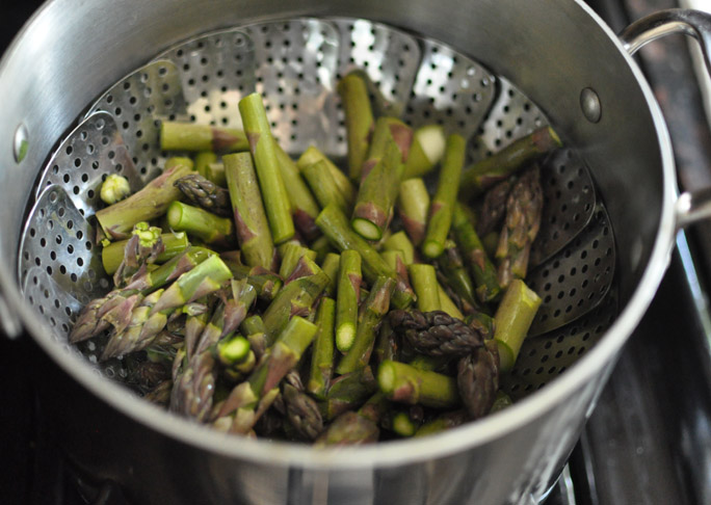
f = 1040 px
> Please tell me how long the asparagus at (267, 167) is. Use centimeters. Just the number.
4.8
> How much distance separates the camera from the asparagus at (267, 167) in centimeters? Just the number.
33.0
